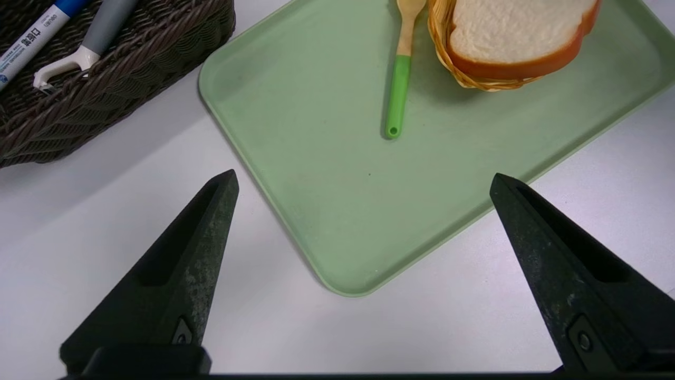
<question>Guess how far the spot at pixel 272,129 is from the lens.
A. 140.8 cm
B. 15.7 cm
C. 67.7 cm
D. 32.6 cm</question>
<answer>D.</answer>
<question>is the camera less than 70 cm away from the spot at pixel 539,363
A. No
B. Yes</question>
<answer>B.</answer>
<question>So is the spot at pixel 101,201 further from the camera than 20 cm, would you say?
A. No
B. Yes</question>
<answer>B.</answer>
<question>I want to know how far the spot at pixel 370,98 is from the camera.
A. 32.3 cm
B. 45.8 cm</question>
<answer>A.</answer>
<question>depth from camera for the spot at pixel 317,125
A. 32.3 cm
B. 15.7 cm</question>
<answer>A.</answer>
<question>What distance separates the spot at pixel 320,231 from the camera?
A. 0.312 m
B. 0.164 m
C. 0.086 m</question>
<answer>A.</answer>
